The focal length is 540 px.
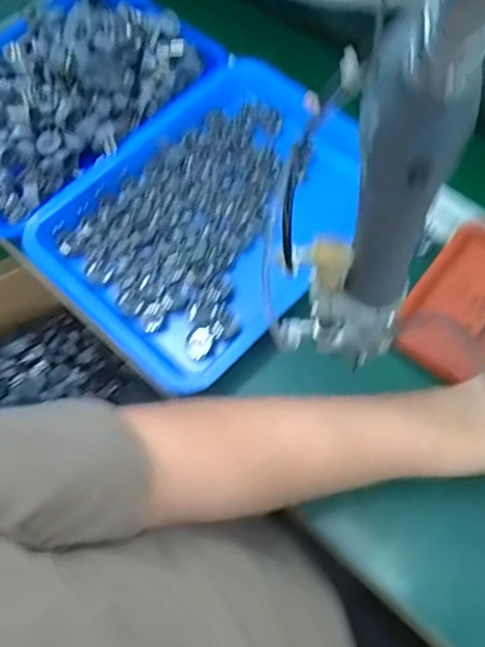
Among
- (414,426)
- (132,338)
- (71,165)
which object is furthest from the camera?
(71,165)

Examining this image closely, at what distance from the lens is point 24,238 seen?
56.2 cm

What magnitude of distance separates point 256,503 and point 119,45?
1.666 feet

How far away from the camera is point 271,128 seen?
60.8 centimetres

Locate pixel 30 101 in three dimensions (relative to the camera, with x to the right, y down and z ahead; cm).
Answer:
(-23.0, -24.1, 61.9)

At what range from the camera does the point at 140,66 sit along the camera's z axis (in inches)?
24.08

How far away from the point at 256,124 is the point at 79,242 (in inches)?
9.14

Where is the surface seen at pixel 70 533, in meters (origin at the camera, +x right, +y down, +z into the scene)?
(-0.091, 0.112, 0.286)

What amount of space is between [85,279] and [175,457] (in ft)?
0.889

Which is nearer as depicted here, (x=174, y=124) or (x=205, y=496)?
(x=205, y=496)

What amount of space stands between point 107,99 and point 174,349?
292mm

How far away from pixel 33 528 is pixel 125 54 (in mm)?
522

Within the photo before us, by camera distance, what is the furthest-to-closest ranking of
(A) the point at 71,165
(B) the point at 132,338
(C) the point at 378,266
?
(A) the point at 71,165
(B) the point at 132,338
(C) the point at 378,266

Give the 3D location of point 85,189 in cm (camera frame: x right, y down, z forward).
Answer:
(-16.2, -13.8, 57.9)

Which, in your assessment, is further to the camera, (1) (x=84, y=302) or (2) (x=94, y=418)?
(1) (x=84, y=302)

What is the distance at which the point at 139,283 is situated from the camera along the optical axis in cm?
54.0

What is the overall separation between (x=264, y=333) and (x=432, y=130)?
0.322 meters

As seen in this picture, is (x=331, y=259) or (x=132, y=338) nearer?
(x=331, y=259)

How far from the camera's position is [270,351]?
1.646ft

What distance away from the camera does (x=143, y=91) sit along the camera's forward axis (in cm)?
61.5

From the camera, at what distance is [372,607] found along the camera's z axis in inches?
20.12

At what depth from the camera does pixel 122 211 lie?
0.582m

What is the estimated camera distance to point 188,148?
1.970 ft
